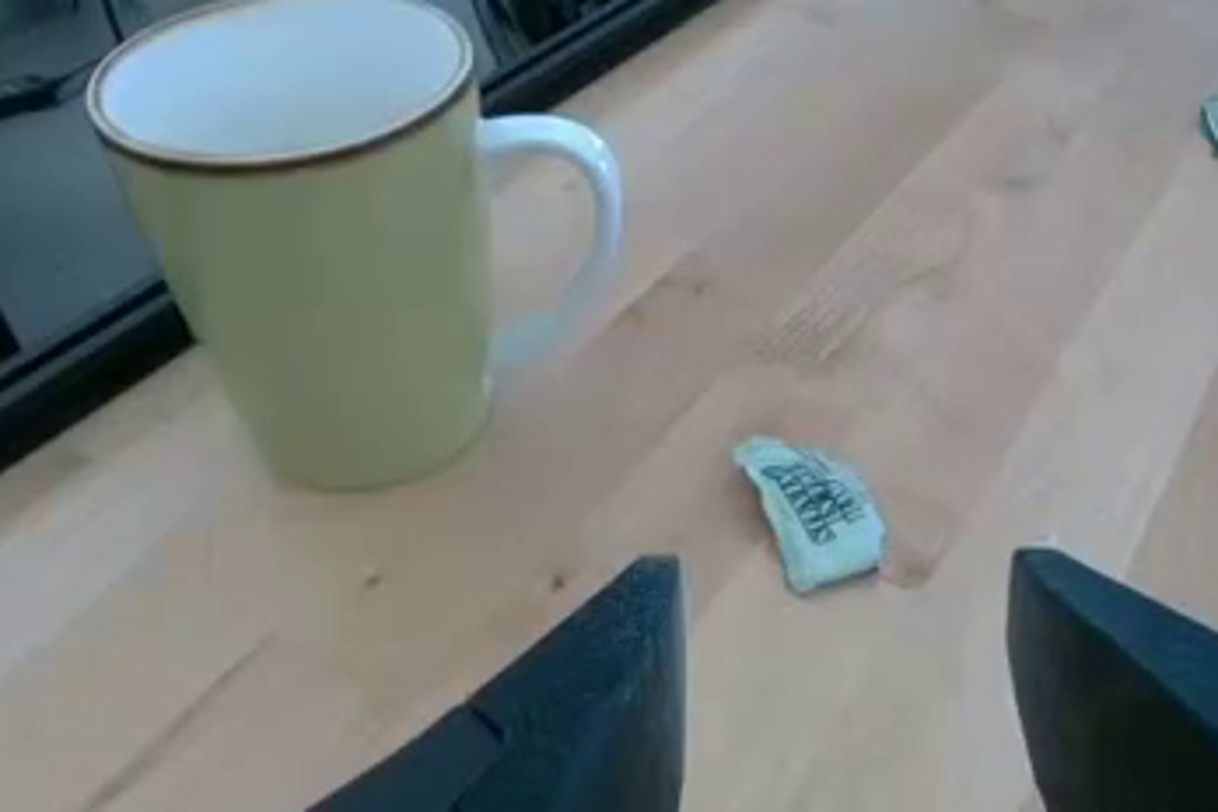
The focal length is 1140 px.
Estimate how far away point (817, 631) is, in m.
0.30
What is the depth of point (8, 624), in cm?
30.1
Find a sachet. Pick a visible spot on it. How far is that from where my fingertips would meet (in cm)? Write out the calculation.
Where the fingertips would meet: pixel (838, 589), depth ≈ 11.0 cm
Sachet: pixel (817, 509), depth ≈ 32.3 cm
Ahead = object depth - fingertip depth = 32.3 - 11.0 = 21.3 cm
Right of the fingertips ≈ 1.4 cm
Down from the fingertips ≈ 1.5 cm
Distance = √(ahead² + right² + down²) = √(21.3² + 1.4² + 1.5²) = 21.4 cm
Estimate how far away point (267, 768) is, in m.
0.27
